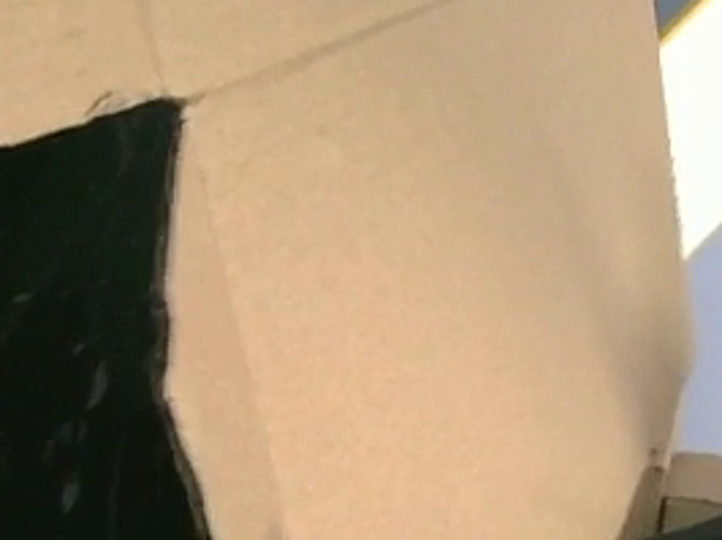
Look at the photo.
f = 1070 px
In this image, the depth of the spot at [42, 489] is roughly 19.2 cm.
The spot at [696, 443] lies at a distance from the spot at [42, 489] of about 78.3 cm.
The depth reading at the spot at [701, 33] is 54.9 cm.
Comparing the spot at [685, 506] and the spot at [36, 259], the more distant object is the spot at [685, 506].
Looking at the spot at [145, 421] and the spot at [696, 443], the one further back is the spot at [696, 443].
